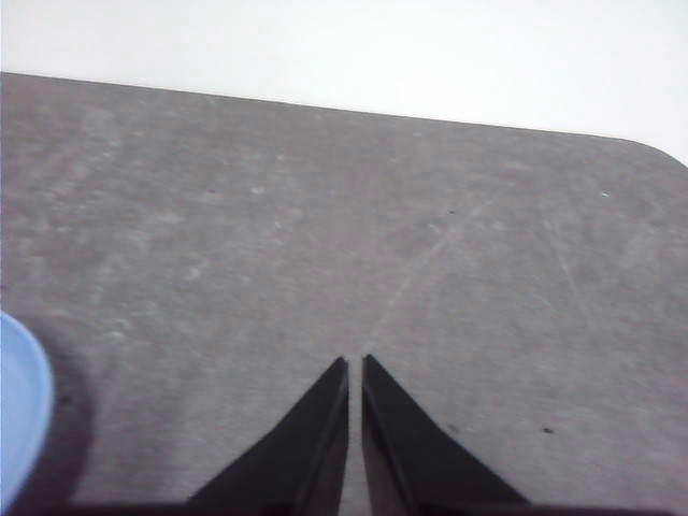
Question: Length of the straight line joining the blue plate at pixel x=19, y=410 and pixel x=485, y=501 in metres? Tell me briefly.
Answer: Approximately 0.240 meters.

Question: Compared with pixel x=350, y=96, is pixel x=216, y=389 closer to the camera? Answer yes or no.
Answer: yes

Question: I wonder if the blue plate at pixel x=19, y=410 is further away from the camera than pixel x=485, y=501. Answer yes or no.
Answer: yes

Question: Estimate the camera's range to pixel x=361, y=323. (Unit: metres) Tell me briefly.
Answer: I'd say 0.316 meters.

Question: what is distance of pixel x=389, y=382 to the camera
(Unit: metres) Tell me briefly.
Answer: That's 0.106 meters.

Question: Which is nearer in depth, pixel x=595, y=186 or pixel x=382, y=320? Tell me briefly.
Answer: Pretty sure it's pixel x=382, y=320.

Question: Judging from the image, how far is pixel x=382, y=320 from pixel x=595, y=186 in metres? Tell me briefly.
Answer: The distance is about 0.375 meters.

Question: How distant is pixel x=350, y=96 from pixel x=389, y=382 in metres? Tell me briefly.
Answer: Approximately 0.616 meters.

